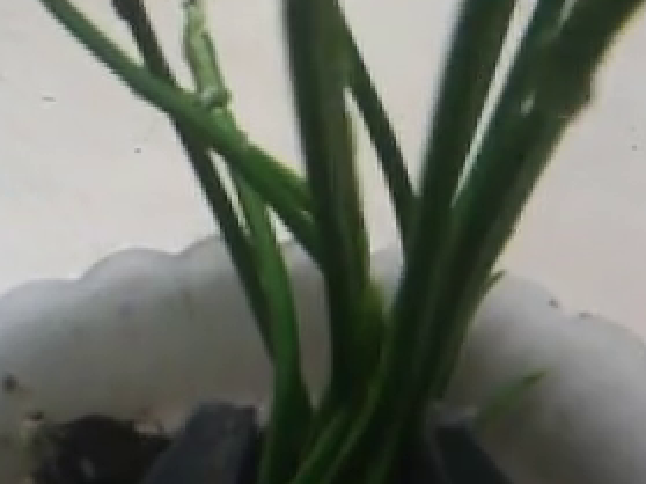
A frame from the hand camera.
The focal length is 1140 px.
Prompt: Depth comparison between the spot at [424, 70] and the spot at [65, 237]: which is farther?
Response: the spot at [424, 70]

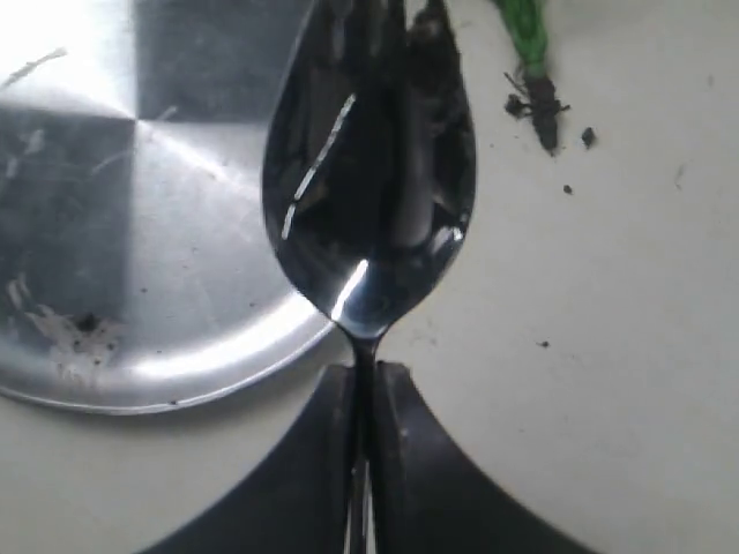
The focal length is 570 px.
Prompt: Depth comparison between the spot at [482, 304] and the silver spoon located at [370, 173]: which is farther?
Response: the spot at [482, 304]

